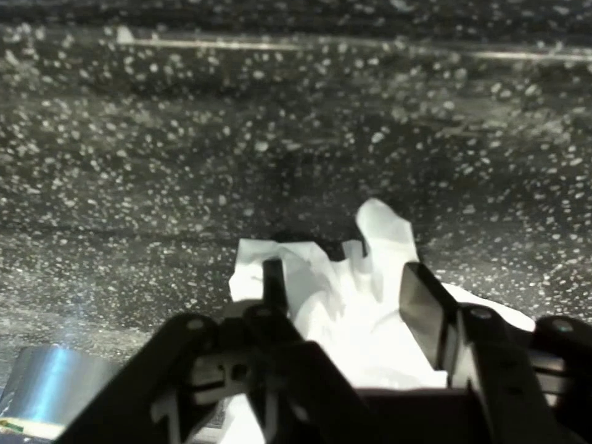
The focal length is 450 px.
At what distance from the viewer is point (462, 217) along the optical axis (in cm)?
14.9

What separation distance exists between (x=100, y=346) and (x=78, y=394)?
0.040 meters

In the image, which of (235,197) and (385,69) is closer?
(385,69)

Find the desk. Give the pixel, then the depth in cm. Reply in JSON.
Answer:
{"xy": [113, 155], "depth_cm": 13.5}

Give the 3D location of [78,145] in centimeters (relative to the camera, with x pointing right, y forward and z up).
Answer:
(-6.6, 13.2, 2.3)

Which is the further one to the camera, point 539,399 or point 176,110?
point 176,110

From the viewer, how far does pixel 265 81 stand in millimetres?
110

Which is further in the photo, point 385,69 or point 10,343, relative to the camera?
point 10,343

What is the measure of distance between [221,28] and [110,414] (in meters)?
0.085

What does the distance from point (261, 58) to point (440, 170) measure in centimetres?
6.0

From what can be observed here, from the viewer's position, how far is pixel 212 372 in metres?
0.109

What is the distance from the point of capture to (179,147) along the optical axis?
5.12 inches

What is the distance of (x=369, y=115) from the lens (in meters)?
0.117

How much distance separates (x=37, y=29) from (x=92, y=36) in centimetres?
1.3

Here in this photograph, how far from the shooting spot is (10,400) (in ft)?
0.956

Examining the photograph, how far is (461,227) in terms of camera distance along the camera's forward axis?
15.3 centimetres

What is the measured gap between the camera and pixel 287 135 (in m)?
0.124

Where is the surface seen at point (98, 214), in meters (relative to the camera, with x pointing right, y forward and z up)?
(-0.073, 0.162, 0.003)
